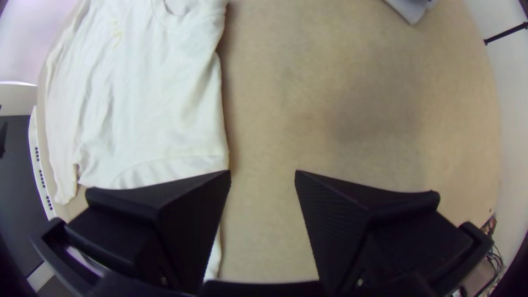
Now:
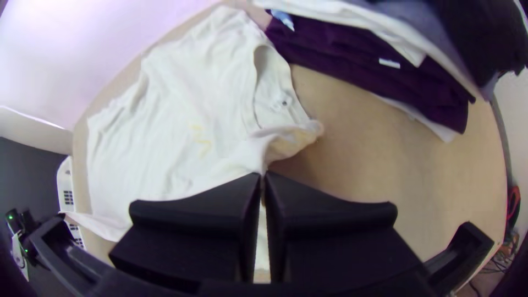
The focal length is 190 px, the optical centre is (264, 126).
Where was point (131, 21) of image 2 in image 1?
out of view
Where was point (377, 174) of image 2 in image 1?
[299, 39]
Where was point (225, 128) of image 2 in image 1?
[136, 13]
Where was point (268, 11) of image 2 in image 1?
out of view
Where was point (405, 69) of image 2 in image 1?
out of view
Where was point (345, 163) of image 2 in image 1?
[252, 24]
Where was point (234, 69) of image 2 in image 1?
out of view
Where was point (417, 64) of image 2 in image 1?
out of view
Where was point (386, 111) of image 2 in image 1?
out of view
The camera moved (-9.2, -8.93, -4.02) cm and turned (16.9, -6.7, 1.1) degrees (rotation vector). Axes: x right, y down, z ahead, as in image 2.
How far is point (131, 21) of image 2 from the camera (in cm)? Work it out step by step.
Same point in image 1: out of view, so can't triangulate
Depth: about 38.3 cm
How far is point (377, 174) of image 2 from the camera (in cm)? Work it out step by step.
Same point in image 1: (299, 39)
Lens distortion: too large to triangulate
Depth: about 19.8 cm
